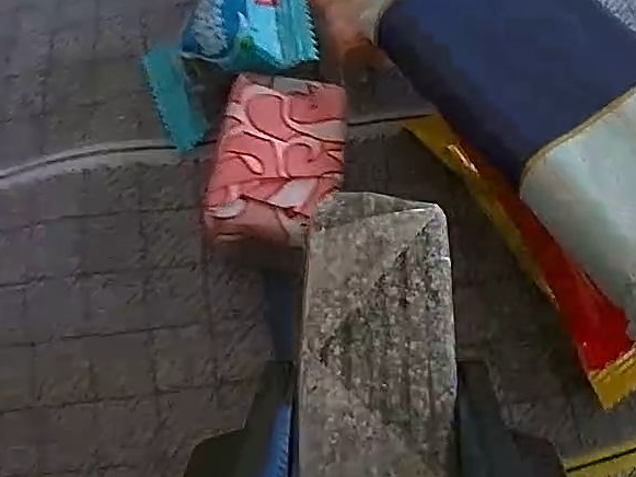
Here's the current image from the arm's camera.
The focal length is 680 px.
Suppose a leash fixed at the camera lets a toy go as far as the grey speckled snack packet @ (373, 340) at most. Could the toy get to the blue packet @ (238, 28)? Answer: No.
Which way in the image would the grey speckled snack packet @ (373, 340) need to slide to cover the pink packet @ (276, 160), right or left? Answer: Left.
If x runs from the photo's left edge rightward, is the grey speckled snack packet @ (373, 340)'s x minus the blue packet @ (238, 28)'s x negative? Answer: No.
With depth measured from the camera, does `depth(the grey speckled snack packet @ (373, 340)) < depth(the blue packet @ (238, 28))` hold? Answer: Yes.
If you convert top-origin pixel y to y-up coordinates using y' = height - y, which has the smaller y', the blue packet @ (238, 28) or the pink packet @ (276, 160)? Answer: The pink packet.
